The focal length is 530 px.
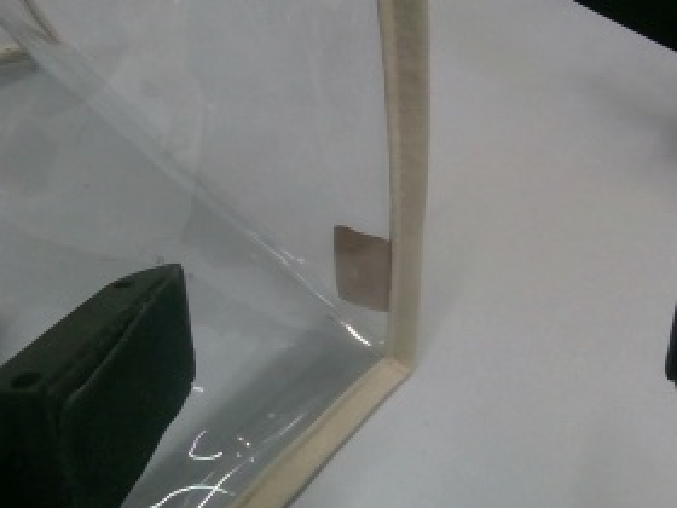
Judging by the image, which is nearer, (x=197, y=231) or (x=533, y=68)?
(x=197, y=231)

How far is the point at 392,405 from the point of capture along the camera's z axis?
180 mm

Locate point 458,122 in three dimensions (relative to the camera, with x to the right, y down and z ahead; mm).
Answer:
(76, -83, 325)

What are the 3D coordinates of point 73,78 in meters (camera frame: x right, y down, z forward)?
(-0.130, -0.086, 0.267)

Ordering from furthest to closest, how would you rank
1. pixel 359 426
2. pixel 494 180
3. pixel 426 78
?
pixel 494 180
pixel 359 426
pixel 426 78

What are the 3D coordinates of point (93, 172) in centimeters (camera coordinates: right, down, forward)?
(-10.2, -3.4, 22.7)

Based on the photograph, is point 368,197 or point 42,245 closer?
point 368,197

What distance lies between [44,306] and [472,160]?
0.729 feet

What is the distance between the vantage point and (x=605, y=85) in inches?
16.46

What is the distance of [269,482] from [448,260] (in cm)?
12.7

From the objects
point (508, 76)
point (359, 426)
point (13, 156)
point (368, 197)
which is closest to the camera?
point (368, 197)

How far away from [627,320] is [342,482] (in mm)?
160

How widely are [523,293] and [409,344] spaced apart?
78 mm

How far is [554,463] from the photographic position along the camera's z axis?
0.177 m

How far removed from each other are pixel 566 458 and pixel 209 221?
164 mm

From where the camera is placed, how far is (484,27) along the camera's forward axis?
0.445m

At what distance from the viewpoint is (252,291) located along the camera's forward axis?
20.2cm

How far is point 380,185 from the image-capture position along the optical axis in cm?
14.5

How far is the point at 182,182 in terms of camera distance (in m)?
0.234

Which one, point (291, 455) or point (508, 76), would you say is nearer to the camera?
point (291, 455)

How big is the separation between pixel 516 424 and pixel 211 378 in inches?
4.24

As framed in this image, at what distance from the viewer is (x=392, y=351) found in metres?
0.186

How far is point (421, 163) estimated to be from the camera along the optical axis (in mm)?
139
